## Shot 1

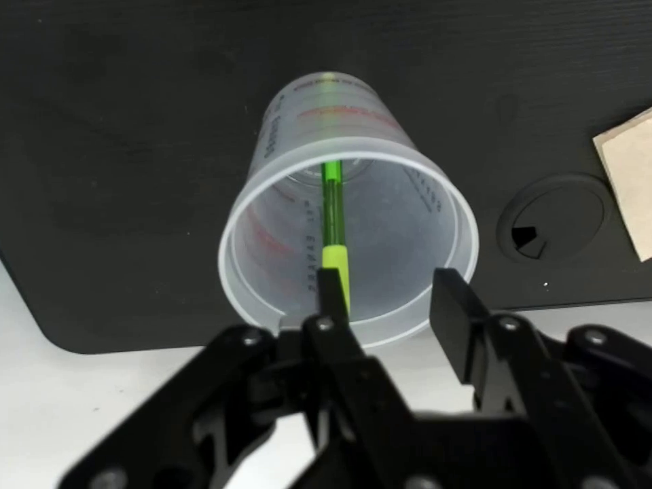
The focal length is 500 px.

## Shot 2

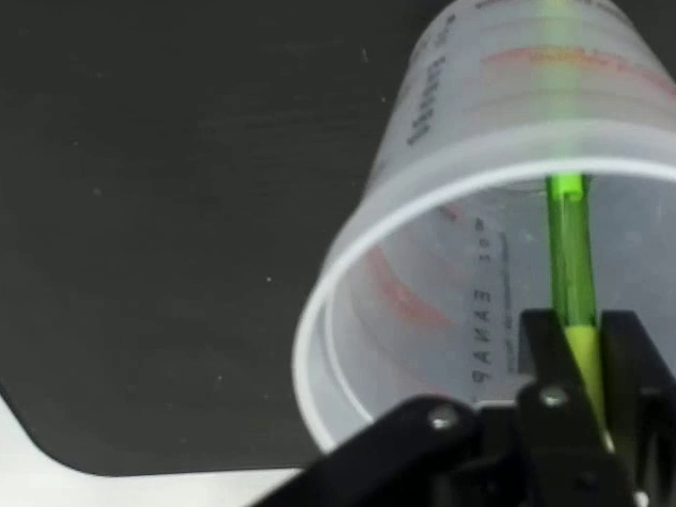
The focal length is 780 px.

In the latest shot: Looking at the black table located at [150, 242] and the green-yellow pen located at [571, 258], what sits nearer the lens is the green-yellow pen.
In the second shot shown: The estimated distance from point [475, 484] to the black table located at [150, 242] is 6.7 in.
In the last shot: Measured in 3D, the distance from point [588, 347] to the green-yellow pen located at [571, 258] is 0.9 in.
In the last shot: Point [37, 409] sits 12.7 in from the camera.
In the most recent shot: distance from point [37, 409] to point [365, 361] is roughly 8.0 in
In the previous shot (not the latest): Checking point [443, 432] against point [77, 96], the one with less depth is point [443, 432].
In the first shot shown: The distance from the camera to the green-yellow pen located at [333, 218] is 8.4 in.
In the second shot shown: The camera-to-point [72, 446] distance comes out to 13.2 in.
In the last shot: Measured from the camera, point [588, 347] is 6.3 in away.
